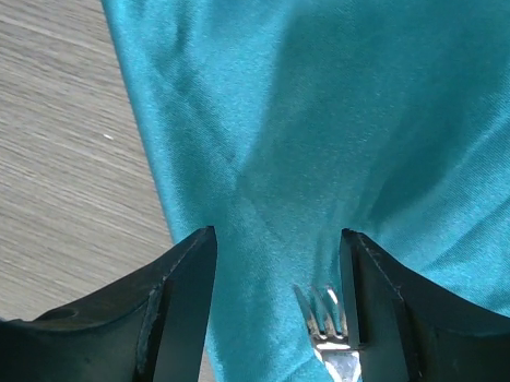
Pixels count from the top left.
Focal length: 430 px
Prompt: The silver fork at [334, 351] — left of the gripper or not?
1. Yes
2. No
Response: 2

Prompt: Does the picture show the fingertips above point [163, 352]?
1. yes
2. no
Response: 1

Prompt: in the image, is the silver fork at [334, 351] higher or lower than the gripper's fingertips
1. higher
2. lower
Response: 2

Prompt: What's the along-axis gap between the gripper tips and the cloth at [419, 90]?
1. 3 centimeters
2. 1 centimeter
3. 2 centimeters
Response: 1

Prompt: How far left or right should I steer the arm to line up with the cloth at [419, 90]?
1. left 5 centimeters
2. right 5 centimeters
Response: 2

